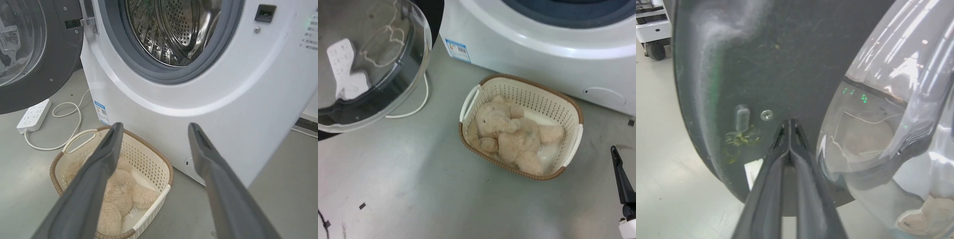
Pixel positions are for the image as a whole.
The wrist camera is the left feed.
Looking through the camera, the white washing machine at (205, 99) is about 13.9 inches away.
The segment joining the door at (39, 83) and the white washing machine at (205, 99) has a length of 17.3 inches.
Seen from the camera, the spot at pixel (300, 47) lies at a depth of 8.1 inches.
